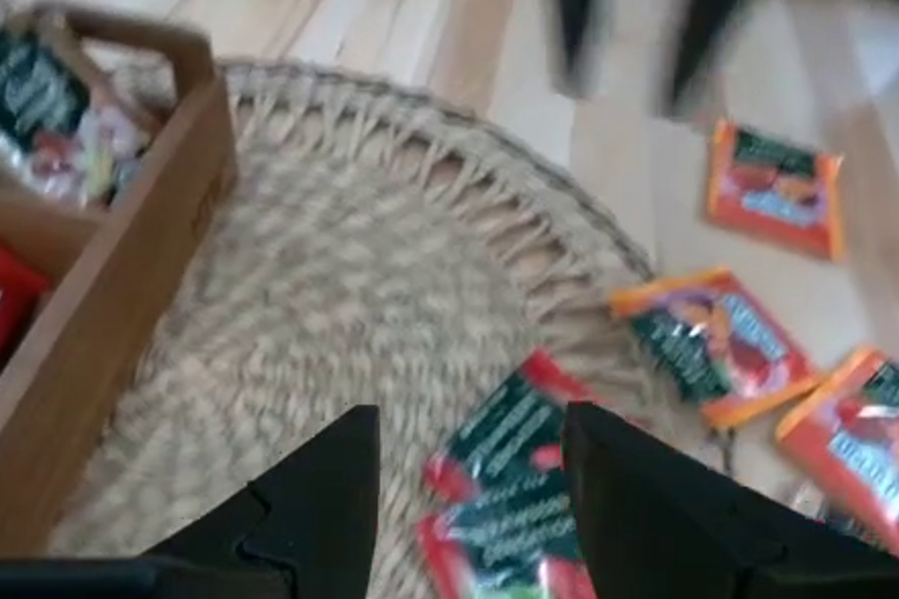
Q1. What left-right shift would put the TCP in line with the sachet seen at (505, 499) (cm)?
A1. Right 1.8 cm.

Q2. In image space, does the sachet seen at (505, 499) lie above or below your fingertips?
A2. Below.

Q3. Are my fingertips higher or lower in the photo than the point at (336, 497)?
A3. Higher.

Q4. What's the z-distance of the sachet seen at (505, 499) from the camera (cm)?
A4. 21.1 cm.

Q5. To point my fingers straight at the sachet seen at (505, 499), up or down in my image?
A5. Down.

